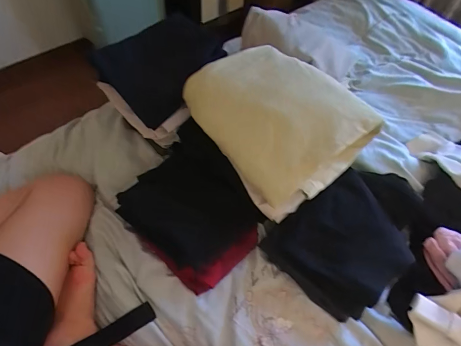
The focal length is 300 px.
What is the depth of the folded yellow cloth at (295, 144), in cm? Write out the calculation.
Endpoints: (217, 60), (316, 196)
Actual size ~ 31.0 cm
Size in pixels = sqrt((316 - 217)**2 + (196 - 60)**2) = 168 px
Depth = focal length * actual size / size in pixels = 300 * 31.0 / 168 = 55.4 cm
